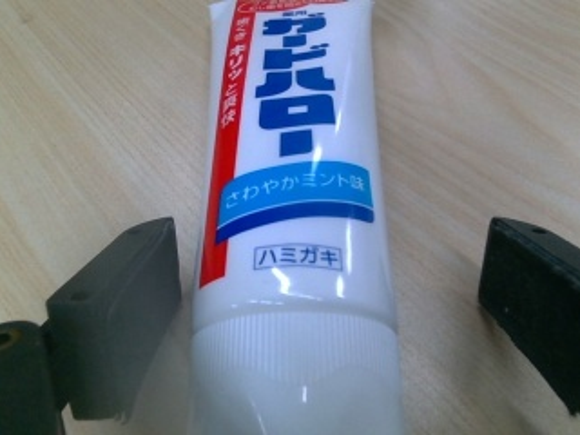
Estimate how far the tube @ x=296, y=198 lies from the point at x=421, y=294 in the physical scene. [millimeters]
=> 50 mm
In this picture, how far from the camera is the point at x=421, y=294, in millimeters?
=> I'd estimate 103 mm.
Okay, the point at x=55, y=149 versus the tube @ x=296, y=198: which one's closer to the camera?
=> The tube @ x=296, y=198 is nearer the lens.
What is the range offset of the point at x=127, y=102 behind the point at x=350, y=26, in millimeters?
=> by 21 mm
